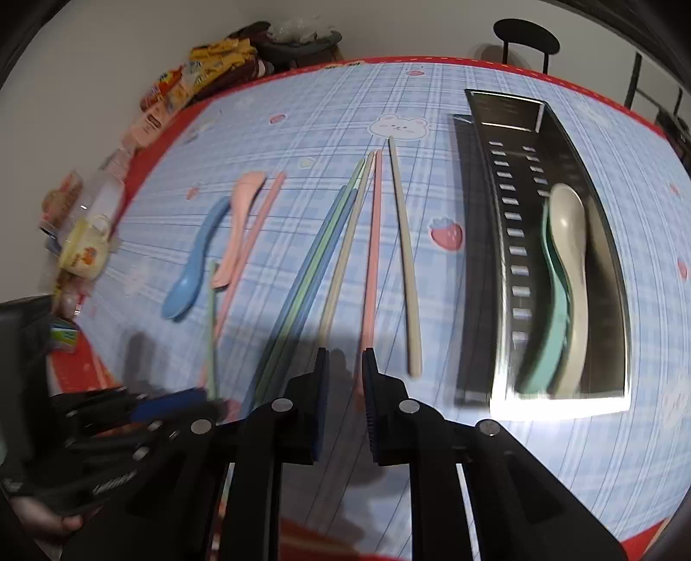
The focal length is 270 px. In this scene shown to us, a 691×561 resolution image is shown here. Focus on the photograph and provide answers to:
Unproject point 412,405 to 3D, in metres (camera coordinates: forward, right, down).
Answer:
(0.078, 0.022, 0.038)

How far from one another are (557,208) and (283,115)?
0.37 meters

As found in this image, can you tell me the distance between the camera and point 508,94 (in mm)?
180

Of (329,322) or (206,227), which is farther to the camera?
(206,227)

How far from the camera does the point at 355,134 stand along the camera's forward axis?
262 millimetres

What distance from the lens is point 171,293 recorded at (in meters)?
0.22

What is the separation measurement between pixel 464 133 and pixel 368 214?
0.15m

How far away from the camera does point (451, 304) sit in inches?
6.49

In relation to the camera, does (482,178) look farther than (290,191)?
No

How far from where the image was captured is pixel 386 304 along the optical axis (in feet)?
0.58

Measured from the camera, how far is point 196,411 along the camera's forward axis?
0.464ft

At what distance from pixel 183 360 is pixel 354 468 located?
173 millimetres

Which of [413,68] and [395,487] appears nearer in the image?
[395,487]

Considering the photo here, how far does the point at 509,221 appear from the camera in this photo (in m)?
0.17

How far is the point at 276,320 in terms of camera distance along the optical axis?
0.20m

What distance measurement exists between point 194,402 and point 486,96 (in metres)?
0.39

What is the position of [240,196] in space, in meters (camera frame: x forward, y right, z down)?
(0.244, -0.105, -0.092)

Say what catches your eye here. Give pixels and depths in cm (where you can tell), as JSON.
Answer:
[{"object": "beige spoon", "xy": [572, 258]}, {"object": "pink chopstick", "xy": [372, 268], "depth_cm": 18.9}, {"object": "yellow cup", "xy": [87, 253]}, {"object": "green spoon", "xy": [546, 345], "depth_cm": 11.8}, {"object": "blue plaid mat", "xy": [502, 433], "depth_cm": 6.1}, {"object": "black stool", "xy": [524, 36]}]
